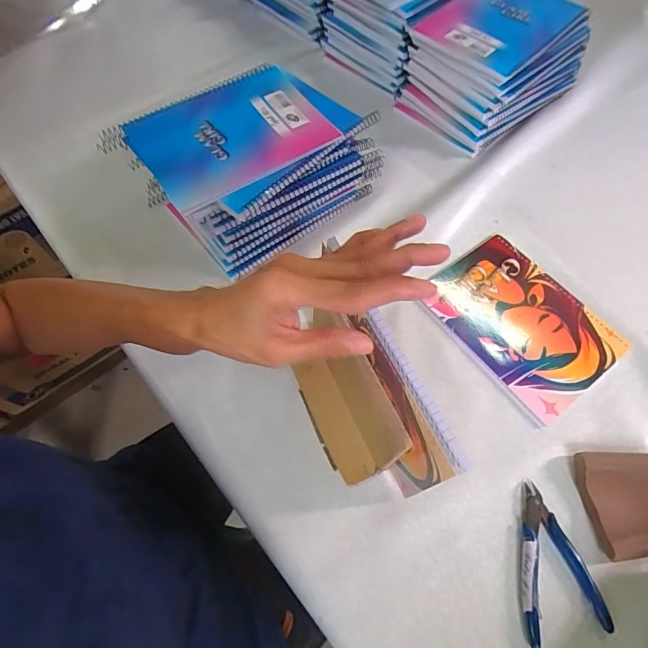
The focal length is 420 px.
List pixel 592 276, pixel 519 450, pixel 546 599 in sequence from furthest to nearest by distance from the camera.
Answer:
pixel 592 276, pixel 519 450, pixel 546 599

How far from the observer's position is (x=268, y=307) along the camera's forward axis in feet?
0.78

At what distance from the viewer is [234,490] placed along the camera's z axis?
1.320 ft

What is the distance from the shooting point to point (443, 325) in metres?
0.48

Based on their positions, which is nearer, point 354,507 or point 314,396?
point 354,507

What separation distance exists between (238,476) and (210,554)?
0.13 meters

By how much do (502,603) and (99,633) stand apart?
31.2 centimetres

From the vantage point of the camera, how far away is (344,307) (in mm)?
225

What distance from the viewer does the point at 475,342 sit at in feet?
1.54

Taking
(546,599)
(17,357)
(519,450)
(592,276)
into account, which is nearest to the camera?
(546,599)

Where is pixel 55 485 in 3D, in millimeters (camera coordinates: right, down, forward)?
(-181, 109, 283)

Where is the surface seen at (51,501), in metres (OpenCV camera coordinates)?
(-0.175, 0.114, 0.270)

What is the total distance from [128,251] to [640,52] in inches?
35.98

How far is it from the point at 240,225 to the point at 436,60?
360 millimetres

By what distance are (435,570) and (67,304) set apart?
385 mm

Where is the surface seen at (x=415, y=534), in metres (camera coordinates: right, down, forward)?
(0.083, 0.191, 0.380)

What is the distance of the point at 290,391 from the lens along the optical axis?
17.28 inches

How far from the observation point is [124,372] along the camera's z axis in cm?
135.3

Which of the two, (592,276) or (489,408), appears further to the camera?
(592,276)

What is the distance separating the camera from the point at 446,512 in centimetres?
39.1

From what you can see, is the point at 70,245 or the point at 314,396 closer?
the point at 314,396

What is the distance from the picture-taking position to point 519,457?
41.5cm

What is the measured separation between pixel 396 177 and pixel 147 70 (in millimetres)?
479
